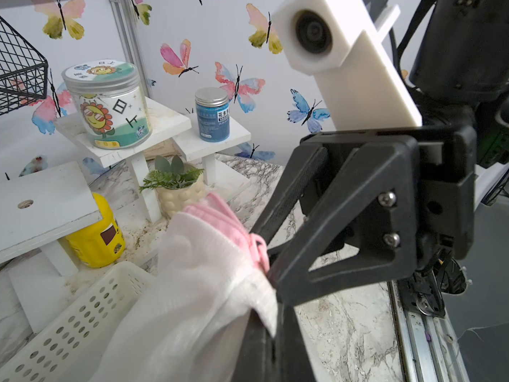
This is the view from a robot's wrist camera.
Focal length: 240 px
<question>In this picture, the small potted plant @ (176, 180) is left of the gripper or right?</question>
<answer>left</answer>
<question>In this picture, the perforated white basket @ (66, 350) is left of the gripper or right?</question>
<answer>left</answer>
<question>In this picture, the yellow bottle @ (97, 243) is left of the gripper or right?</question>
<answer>left</answer>
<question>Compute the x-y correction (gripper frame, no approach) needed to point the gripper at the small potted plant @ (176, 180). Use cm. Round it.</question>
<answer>left: 18, down: 13</answer>
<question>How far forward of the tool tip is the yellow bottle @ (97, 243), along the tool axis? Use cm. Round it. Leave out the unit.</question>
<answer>25</answer>
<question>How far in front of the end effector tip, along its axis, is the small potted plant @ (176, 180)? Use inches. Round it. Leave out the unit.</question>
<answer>14</answer>
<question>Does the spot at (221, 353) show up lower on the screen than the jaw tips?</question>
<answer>yes</answer>
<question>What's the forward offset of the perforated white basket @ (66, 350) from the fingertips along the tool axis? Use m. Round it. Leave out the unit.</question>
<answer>0.13</answer>
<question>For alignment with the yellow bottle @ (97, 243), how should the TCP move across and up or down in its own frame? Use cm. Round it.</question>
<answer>left: 29, down: 18</answer>
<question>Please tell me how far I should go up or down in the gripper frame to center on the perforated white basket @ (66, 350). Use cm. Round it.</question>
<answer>down: 25</answer>
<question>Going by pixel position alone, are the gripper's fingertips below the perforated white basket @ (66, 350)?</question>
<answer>no</answer>
